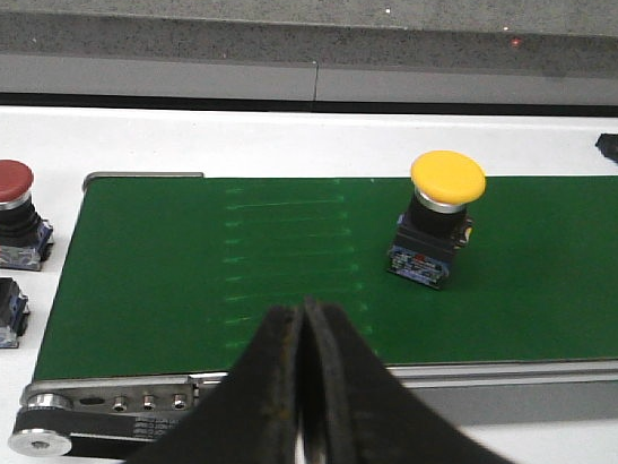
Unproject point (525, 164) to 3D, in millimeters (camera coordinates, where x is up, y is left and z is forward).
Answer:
(65, -208, 538)

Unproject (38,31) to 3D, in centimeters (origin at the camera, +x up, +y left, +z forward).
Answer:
(17.5, 23.6, 48.2)

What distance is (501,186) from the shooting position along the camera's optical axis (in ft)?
1.330

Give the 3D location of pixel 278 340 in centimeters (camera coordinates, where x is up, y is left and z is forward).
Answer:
(-1.8, 0.5, 9.4)

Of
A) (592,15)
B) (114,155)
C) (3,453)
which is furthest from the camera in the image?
(592,15)

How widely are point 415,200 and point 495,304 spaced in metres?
0.082

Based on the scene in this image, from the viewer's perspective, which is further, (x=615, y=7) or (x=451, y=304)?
(x=615, y=7)

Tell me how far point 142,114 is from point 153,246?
9.66 inches

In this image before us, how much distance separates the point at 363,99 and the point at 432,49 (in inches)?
3.26

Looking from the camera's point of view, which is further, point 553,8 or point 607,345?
point 553,8

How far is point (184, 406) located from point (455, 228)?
0.171 meters

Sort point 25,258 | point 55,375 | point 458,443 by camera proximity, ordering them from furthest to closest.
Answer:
1. point 25,258
2. point 55,375
3. point 458,443

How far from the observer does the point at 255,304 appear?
315 mm

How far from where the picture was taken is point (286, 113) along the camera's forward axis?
22.17 inches

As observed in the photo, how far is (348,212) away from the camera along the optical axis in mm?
373

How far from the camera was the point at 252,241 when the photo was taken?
1.141 ft

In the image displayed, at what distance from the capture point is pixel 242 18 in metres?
0.494

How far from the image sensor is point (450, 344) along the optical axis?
30.8 centimetres

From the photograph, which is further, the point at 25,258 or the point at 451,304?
the point at 25,258

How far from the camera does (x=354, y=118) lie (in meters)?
0.569

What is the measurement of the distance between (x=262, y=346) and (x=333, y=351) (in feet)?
0.038

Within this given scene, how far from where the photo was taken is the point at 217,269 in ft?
1.082

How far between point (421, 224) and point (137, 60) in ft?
1.115
